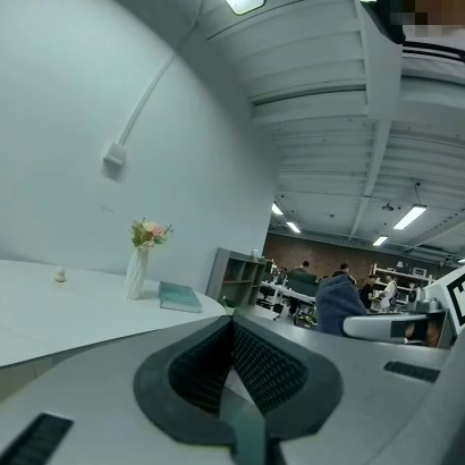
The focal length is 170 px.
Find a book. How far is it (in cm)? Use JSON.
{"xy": [178, 296], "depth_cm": 68.0}
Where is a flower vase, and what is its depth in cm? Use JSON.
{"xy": [138, 255], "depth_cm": 55.7}
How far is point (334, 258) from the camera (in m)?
4.788
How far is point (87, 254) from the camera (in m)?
0.644
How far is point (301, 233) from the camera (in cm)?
513.8
